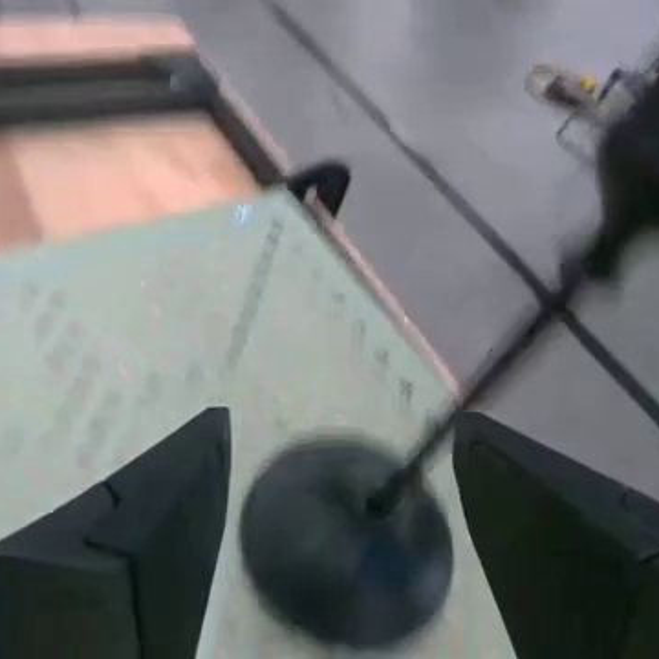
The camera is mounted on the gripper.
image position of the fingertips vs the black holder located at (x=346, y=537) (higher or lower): Higher.
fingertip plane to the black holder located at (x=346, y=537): 1.8 in.
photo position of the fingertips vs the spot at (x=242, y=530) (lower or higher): Higher.
